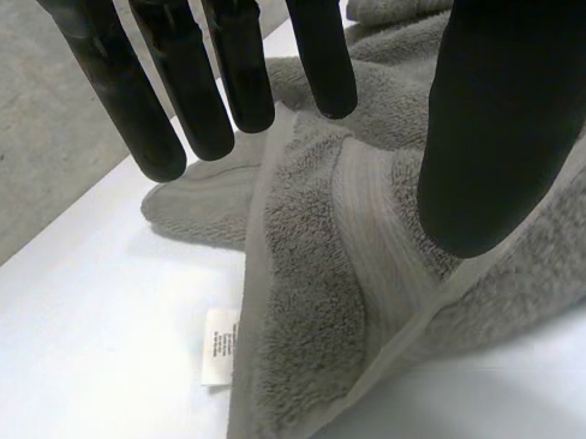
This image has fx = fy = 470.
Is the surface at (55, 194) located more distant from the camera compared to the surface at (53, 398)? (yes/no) Yes.
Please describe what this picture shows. The black fingers of a robotic hand are positioned above a crumpled grey towel on a white surface, with a mottled grey area visible at the upper left.
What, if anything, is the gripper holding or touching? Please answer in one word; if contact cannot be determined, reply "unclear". Unclear
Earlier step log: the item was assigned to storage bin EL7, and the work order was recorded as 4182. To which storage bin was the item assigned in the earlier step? The item was assigned to storage bin EL7.
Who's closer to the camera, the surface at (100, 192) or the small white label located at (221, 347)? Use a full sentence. Of the surface at (100, 192) and the small white label located at (221, 347), the lower depth value goes to the small white label located at (221, 347).
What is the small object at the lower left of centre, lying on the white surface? It is a white label with small printed text.
